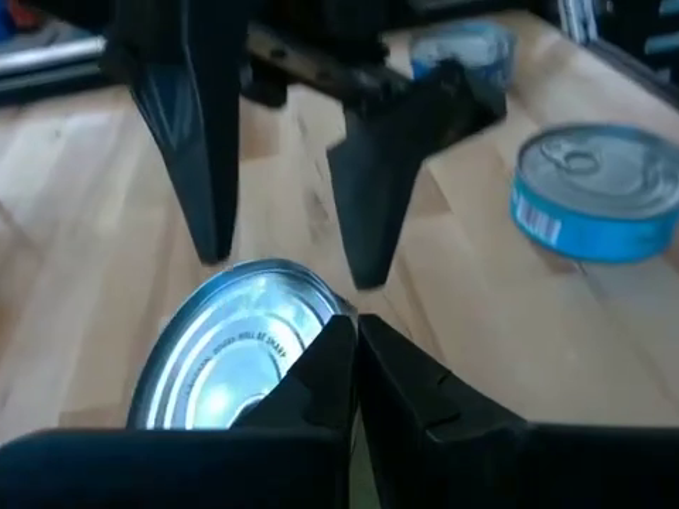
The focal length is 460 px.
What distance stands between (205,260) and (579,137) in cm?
23.6

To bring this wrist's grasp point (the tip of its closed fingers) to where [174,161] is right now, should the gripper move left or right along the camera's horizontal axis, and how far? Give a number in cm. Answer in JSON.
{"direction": "left", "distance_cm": 5.3}

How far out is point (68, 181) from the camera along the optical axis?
358mm

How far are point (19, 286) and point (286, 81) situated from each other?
0.734 ft

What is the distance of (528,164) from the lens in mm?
257

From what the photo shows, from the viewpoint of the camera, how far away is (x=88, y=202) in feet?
1.09

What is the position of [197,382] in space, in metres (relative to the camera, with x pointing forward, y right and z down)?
(0.137, -0.044, 0.039)

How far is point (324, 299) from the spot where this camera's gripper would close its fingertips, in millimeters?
23

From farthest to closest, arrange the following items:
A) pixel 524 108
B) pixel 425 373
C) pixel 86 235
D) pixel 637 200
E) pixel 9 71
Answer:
pixel 9 71 → pixel 524 108 → pixel 86 235 → pixel 637 200 → pixel 425 373

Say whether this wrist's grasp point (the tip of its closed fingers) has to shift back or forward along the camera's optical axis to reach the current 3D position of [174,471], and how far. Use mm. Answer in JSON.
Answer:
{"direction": "back", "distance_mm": 75}

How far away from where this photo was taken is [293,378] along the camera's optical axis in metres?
0.07

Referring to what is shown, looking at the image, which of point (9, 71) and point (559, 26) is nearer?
point (559, 26)

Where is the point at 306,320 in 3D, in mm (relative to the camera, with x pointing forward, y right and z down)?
(130, -10, 19)

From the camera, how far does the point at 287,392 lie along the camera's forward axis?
67mm

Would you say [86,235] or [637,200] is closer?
[637,200]

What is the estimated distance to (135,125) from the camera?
416mm

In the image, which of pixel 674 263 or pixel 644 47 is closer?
pixel 674 263

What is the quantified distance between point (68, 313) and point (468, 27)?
1.268 ft

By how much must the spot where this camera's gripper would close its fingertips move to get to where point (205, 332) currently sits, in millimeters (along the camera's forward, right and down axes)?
(32, -46, 5)

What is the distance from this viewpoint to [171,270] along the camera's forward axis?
0.27 metres

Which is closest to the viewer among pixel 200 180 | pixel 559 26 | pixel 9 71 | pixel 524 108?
pixel 200 180

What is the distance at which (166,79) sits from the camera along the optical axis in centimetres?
13.7

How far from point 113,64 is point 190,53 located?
4.1 cm

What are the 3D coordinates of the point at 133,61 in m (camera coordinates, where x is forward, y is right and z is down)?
(0.137, -0.063, -0.059)

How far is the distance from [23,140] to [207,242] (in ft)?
1.35

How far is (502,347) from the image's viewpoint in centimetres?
21.2

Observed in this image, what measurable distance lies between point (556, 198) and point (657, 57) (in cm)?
47.2
